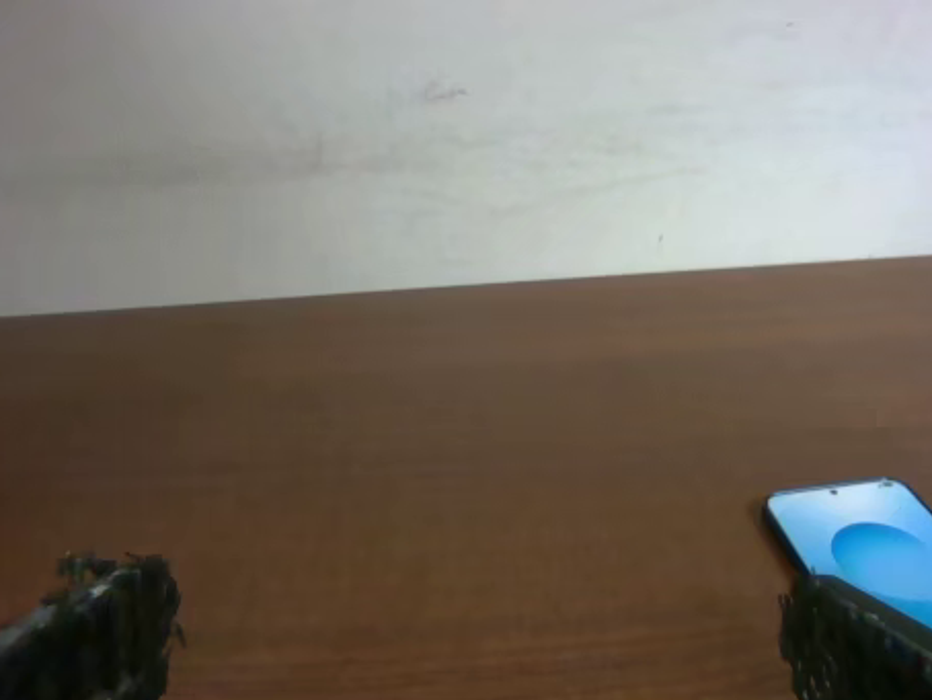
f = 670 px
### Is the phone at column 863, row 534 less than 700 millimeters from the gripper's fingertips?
Yes.

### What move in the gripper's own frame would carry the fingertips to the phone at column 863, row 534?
176 millimeters to the right, then 136 millimeters down, then 177 millimeters forward.

